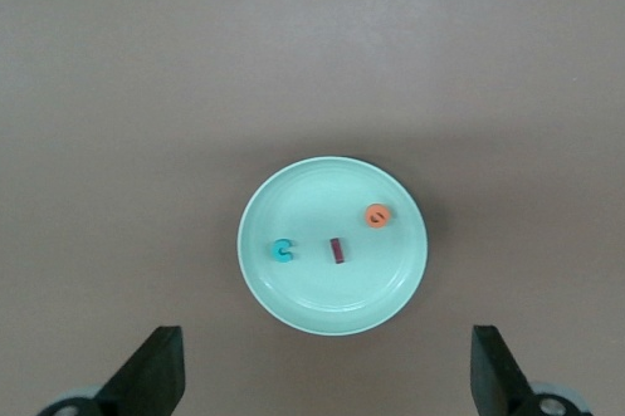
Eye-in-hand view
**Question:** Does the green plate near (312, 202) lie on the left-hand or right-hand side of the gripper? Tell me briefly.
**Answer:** Left, no doubt.

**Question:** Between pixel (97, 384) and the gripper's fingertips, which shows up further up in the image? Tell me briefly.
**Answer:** In the image, the gripper's fingertips appear further up.

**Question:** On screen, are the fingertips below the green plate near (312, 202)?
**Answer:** Yes.

